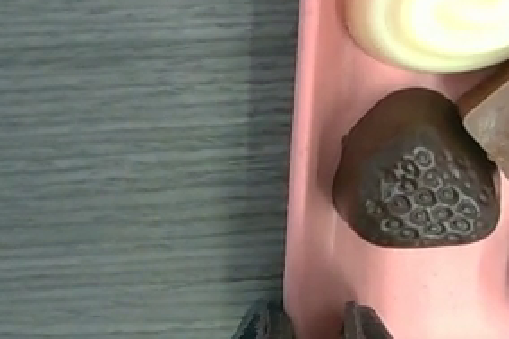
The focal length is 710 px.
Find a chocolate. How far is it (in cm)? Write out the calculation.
Location: (414, 182)
Edges: (415, 88), (415, 246)
Apparent size = 246 − 88 = 158 px
Physical size ≈ 2.9 cm
Depth = focal length × physical size / apparent size = 710 × 2.9 / 158 = 13.0 cm
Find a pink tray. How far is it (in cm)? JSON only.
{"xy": [459, 307], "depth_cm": 15.2}
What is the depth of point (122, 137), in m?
0.136
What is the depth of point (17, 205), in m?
0.140
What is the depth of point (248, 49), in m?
0.132
